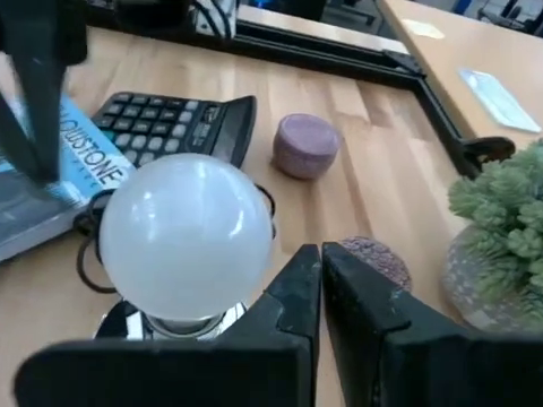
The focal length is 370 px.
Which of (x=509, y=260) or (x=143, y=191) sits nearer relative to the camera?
(x=143, y=191)

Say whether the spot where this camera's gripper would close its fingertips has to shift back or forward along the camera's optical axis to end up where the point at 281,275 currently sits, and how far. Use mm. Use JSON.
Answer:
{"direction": "back", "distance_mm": 27}

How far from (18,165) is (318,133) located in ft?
0.88

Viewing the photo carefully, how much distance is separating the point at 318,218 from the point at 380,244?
0.237 feet

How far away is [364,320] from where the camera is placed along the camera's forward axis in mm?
68

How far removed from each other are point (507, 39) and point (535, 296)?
922mm

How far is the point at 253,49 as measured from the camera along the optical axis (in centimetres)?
50.3

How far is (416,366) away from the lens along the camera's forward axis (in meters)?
0.05

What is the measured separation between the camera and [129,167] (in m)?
0.27

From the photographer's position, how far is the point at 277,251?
0.29m

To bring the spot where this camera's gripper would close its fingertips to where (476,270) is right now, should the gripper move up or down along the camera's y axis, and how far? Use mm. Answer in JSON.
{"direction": "down", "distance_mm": 26}

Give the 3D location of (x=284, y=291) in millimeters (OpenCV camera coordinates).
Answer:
(3, 18, 74)

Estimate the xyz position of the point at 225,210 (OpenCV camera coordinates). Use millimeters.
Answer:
(-14, 2, 116)

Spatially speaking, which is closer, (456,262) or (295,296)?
(295,296)

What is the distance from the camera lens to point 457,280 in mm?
273

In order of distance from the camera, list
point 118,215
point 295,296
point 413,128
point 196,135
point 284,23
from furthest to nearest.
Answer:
1. point 284,23
2. point 413,128
3. point 196,135
4. point 118,215
5. point 295,296

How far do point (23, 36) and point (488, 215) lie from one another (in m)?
0.26

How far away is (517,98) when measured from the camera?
2.088 ft

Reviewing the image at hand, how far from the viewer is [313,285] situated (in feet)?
0.25

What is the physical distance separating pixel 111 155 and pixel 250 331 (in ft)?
0.84

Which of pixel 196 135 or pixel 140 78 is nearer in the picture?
pixel 196 135

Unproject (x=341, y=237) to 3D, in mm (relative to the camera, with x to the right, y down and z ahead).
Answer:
(61, 30, 320)

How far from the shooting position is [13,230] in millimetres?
234

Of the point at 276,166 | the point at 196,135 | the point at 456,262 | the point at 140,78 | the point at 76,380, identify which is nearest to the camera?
the point at 76,380

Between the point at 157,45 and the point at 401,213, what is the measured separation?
14.47 inches

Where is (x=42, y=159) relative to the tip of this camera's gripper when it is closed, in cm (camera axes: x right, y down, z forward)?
(-9.0, -3.3, 1.5)

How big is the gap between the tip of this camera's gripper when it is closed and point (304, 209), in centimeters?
22.6
